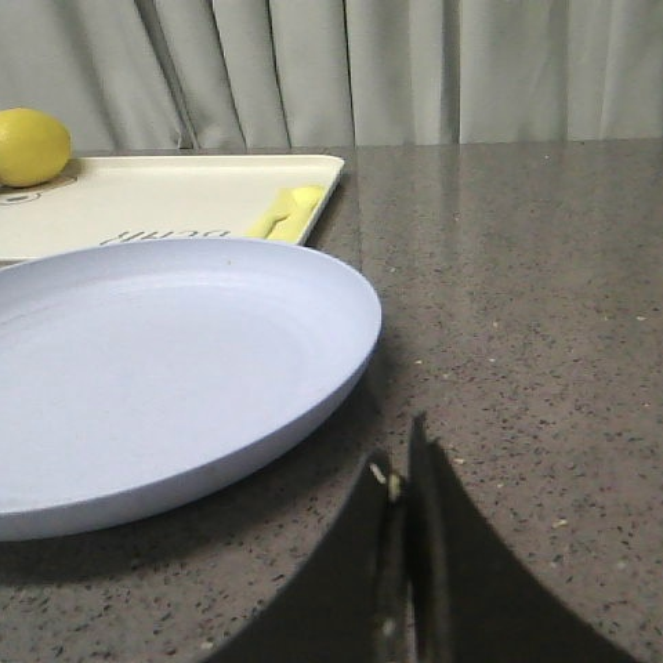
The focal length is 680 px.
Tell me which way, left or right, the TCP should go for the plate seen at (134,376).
Easy: left.
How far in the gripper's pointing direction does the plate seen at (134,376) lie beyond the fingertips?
18.9 centimetres from the fingertips.
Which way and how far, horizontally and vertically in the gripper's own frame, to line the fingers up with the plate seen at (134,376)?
Go 12.4 centimetres to the left and 6.7 centimetres down.
